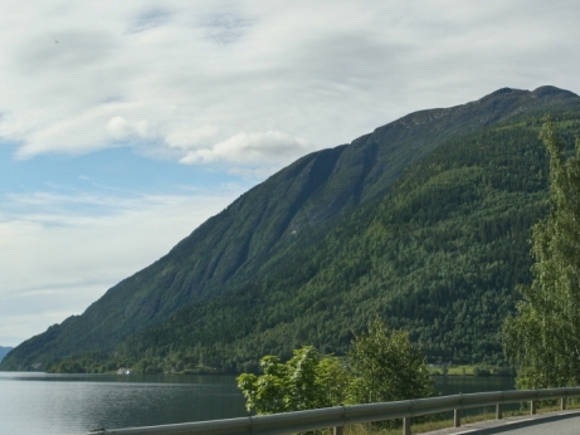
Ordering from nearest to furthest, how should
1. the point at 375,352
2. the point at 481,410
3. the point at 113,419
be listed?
1. the point at 375,352
2. the point at 481,410
3. the point at 113,419

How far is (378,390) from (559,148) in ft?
57.6

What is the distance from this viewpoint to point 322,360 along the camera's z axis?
34033 mm

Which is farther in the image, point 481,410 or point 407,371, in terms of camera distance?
point 481,410

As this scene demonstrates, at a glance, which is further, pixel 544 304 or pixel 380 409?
pixel 544 304

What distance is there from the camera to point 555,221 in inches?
1759

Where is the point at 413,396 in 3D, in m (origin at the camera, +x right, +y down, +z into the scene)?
(5.46, 7.92, 38.41)

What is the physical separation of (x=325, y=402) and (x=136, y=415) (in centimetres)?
4855

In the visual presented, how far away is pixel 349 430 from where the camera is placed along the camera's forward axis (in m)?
18.1

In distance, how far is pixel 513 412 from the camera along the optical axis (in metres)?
28.1

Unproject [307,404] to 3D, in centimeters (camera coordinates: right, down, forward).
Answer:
(64, 648, 3053)

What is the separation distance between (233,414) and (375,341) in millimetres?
38364

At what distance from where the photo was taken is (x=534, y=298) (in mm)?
45123

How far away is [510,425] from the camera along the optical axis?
66.5 ft

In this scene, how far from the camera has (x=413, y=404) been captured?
17572mm

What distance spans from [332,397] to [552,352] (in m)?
12.3

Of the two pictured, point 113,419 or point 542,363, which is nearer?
point 542,363

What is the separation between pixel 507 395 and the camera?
2289 cm

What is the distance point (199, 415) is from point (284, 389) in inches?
1904

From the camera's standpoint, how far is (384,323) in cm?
4086

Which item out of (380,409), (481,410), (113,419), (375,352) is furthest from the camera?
(113,419)

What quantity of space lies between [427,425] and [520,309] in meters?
27.6

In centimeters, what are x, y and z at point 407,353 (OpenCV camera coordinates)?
(534, 623, 3959)
